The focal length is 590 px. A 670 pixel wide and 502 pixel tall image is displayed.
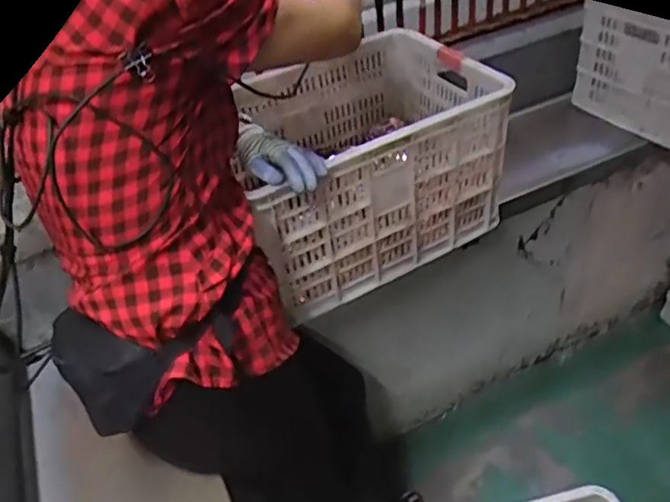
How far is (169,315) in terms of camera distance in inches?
27.03

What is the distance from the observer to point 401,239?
3.277 feet

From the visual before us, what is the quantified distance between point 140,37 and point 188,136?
12.6 centimetres

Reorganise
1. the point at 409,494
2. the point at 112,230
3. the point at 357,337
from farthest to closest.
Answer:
the point at 409,494, the point at 357,337, the point at 112,230

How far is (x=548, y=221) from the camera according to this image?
1.16 m

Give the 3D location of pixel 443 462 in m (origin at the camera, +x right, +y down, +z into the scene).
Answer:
(0.246, 0.481, 1.349)

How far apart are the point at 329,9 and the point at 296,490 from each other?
0.76m

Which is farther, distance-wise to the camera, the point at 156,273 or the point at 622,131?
the point at 622,131

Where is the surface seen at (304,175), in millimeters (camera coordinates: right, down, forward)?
(-42, -105, 823)

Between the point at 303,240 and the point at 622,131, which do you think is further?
the point at 622,131

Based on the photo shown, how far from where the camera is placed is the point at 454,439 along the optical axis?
1.37 metres

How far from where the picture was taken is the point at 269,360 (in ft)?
2.49

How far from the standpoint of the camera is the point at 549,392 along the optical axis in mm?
1416

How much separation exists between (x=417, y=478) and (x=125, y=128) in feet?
3.36

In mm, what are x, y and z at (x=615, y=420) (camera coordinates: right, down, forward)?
(636, 386, 1348)

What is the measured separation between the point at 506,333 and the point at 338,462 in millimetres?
519

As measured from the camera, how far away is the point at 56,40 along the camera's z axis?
2.023 feet

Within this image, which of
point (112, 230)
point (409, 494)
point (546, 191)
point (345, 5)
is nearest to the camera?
point (112, 230)

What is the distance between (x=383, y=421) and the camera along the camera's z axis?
4.376 ft

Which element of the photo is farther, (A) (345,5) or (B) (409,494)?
(B) (409,494)

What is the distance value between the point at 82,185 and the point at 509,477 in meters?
1.11

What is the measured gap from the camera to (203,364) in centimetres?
71.4

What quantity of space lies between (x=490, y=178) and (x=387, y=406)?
23.13 inches
